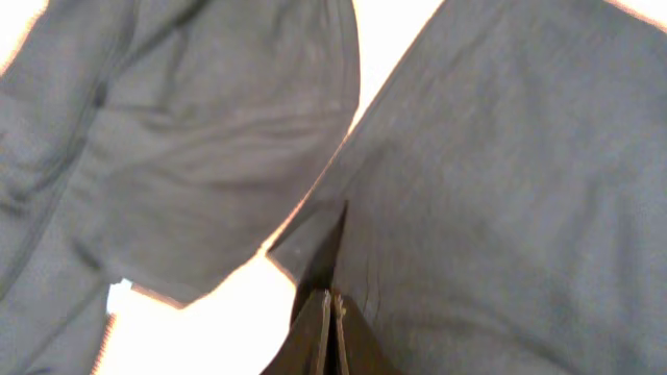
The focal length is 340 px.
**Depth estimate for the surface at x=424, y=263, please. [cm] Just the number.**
22.9

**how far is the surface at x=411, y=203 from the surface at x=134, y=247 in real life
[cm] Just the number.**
19.6

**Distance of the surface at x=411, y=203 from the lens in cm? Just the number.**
23.8

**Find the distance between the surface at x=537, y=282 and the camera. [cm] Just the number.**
22.2

